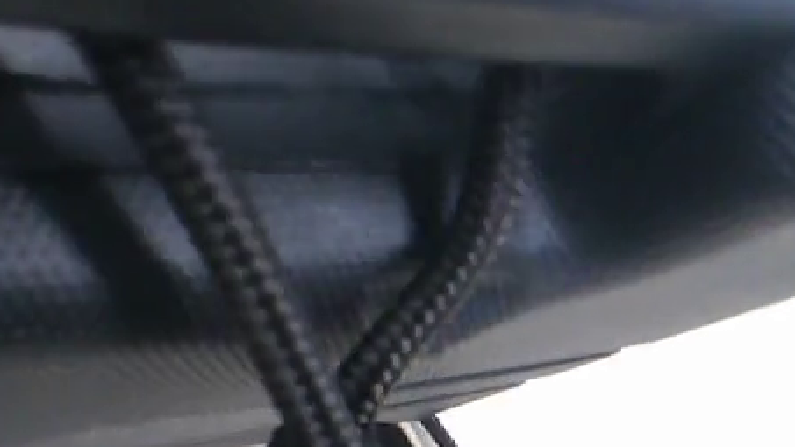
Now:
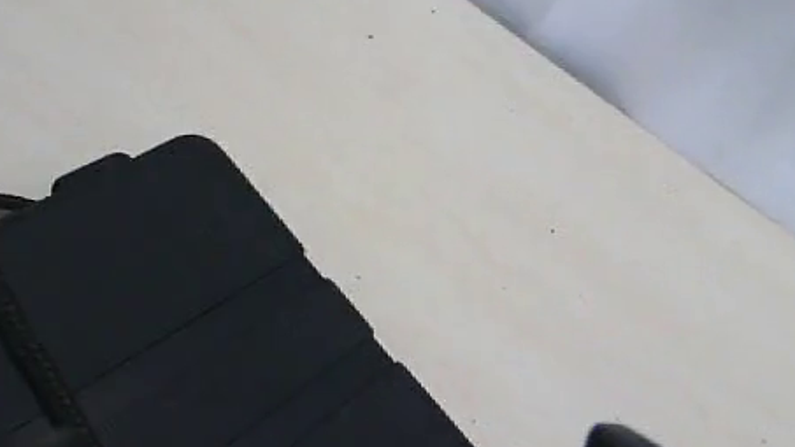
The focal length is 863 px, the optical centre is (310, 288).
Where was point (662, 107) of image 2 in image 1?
out of view
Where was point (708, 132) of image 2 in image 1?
out of view
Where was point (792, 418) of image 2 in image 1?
out of view
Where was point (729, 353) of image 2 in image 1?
out of view
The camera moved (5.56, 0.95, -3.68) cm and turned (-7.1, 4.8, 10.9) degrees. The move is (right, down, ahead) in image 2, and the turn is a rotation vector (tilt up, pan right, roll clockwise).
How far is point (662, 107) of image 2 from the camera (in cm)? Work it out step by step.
Same point in image 1: out of view, so can't triangulate
Estimated depth ≈ 53.0 cm
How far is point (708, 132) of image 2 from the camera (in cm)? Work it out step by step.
Same point in image 1: out of view, so can't triangulate
Estimated depth ≈ 52.6 cm
